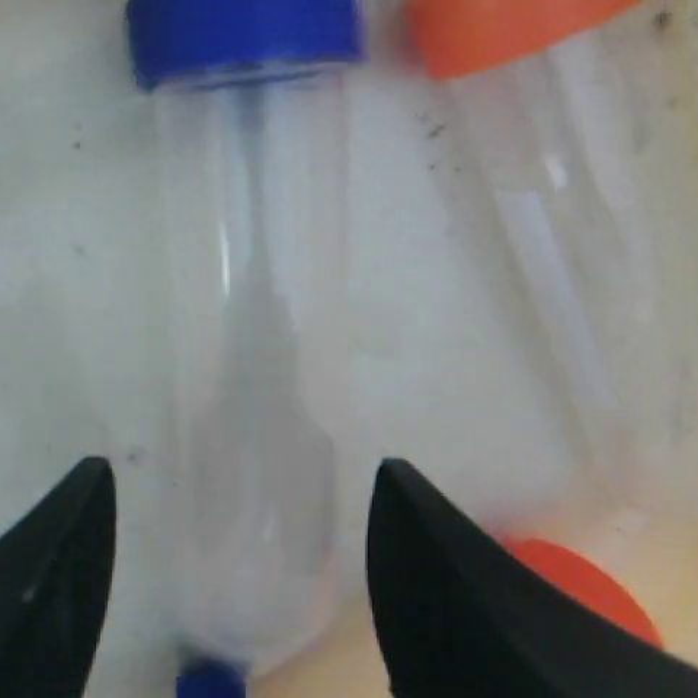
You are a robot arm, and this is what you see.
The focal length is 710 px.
**A cursor meant for the blue-capped tube at pixel column 247, row 291 was placed on the orange cap at pixel column 486, row 28 by mistake. Which direction, as seen in this photo, corrects it: left or right?**
Left

**True or false: from the camera, it is false that the blue-capped tube at pixel column 247, row 291 is right of the orange cap at pixel column 486, row 28?**
True

